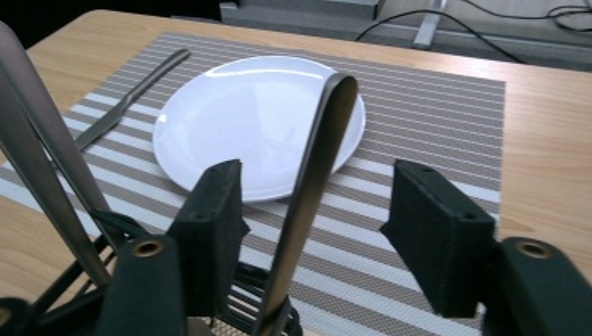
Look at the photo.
<question>i need the depth for the surface at (494, 105)
Measure in cm.</question>
<answer>34.1</answer>
<question>Which lies at the greater depth: the surface at (433, 67) or the surface at (277, 231)?</question>
<answer>surface at (433, 67)</answer>
<question>camera to the surface at (137, 121) distance pls
Measure in cm.</question>
<answer>36.8</answer>
<question>How far is the surface at (519, 128) from where the picture was taken in cm?</question>
<answer>32.0</answer>
<question>what is distance between the surface at (94, 258) and the surface at (137, 121)
Measure in cm.</question>
<answer>28.6</answer>
<question>Tell which is farther away: the surface at (94, 258) or the surface at (387, 64).</question>
<answer>surface at (387, 64)</answer>
